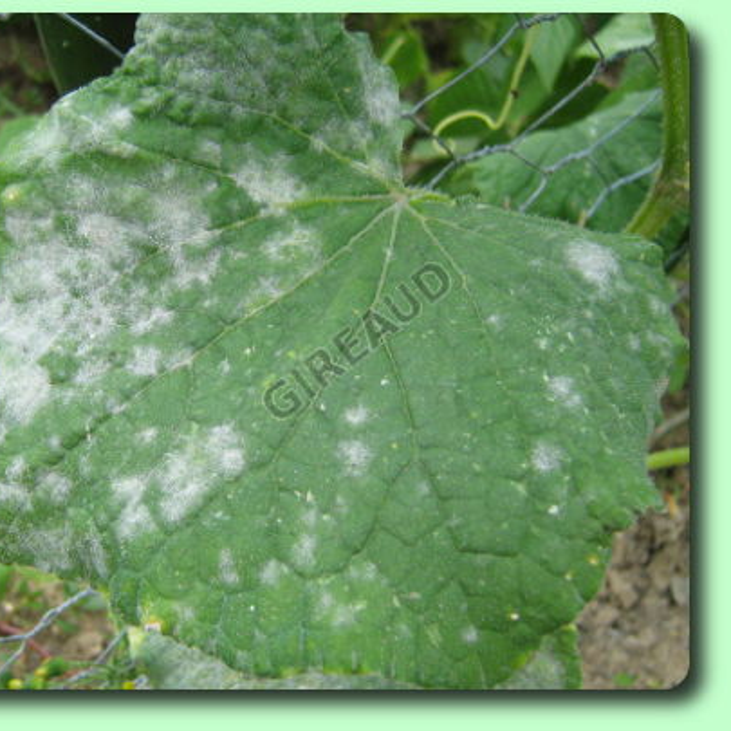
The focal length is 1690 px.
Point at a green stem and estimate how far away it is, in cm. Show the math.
Position in the image: (674, 132)
Opposite edges: (654, 237), (677, 18)
Apparent size = √((677 − 654)² + (237 − 18)²) = 220 px
Real size ≈ 5.3 cm
Distance = focal length × real size ÷ apparent size = 1690 × 5.3 ÷ 220 = 40.7 cm
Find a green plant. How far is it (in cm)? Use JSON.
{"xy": [311, 369], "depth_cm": 36.4}
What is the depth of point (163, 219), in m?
0.376
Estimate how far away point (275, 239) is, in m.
0.380
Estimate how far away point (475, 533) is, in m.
0.351
